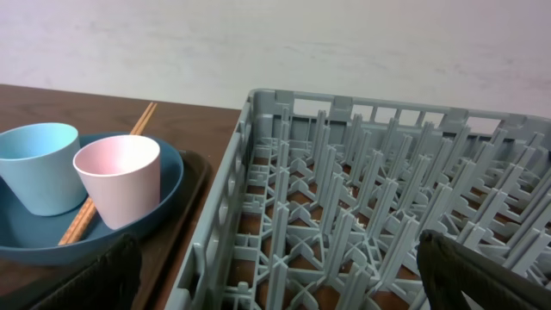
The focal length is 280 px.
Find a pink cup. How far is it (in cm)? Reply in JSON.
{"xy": [117, 163], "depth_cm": 30.6}
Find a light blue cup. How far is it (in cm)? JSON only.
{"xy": [39, 145], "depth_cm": 31.0}
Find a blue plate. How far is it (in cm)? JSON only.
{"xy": [31, 232], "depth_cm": 28.5}
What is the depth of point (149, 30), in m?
0.553
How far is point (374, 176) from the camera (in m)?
0.336
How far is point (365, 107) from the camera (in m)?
0.494
